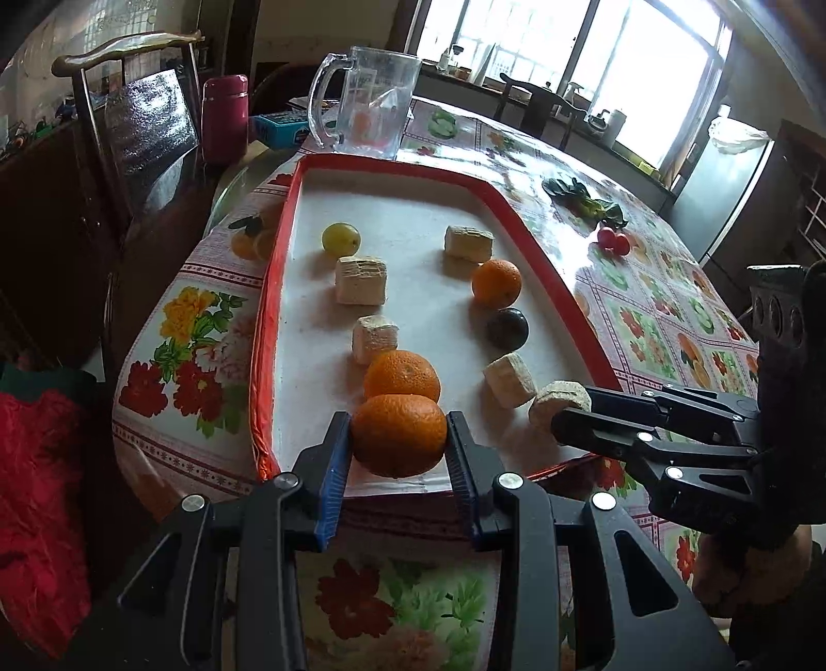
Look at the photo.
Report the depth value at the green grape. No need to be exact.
approx. 21 centimeters
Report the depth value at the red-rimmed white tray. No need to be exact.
approx. 16 centimeters
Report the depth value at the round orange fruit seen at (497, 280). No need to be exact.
approx. 20 centimeters
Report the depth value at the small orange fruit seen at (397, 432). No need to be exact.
approx. 10 centimeters
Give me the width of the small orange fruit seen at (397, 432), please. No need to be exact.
approx. 3 centimeters
